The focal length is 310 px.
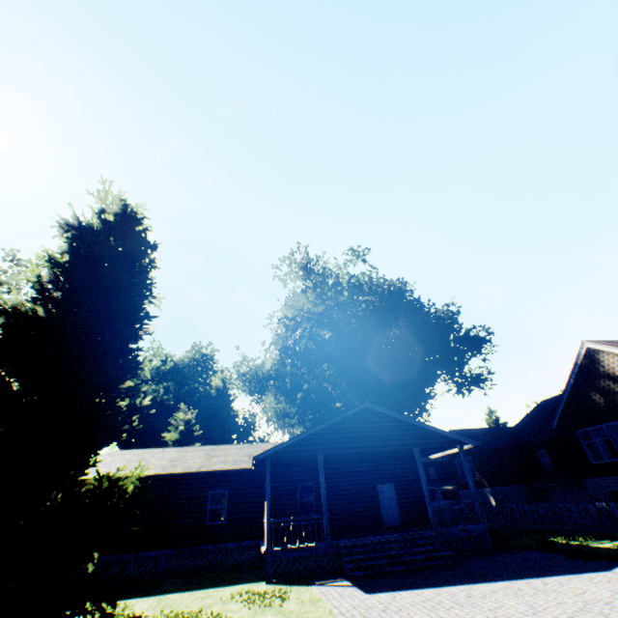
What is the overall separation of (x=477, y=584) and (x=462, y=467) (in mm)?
29122

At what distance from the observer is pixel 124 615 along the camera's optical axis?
946 cm

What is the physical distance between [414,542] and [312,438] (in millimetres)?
5943

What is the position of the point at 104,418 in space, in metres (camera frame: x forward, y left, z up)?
(8.16, 5.40, -2.90)

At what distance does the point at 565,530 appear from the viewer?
1944 centimetres

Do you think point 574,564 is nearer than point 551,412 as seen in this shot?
Yes

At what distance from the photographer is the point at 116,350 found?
9.30 m

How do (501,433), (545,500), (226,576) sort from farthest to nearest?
(501,433)
(545,500)
(226,576)

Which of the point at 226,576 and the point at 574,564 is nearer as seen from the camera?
the point at 574,564

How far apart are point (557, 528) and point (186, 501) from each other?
2318 centimetres

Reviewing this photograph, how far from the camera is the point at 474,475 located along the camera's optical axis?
112ft

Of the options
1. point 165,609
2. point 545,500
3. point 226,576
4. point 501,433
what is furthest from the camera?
point 501,433

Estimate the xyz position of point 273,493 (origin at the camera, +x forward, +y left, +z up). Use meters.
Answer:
(17.88, 2.04, -10.70)

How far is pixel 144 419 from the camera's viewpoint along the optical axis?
172ft

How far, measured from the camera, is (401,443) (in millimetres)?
15695

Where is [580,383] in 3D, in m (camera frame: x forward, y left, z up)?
(21.17, -18.62, -5.13)

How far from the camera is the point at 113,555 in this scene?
50.1 feet

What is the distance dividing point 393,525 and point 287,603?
11.0m

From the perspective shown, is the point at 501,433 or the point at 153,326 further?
the point at 501,433

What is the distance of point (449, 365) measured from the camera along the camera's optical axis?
3897cm

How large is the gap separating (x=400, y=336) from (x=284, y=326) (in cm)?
1486

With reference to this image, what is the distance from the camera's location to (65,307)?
28.8 feet

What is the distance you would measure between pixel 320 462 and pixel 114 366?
9.89 metres
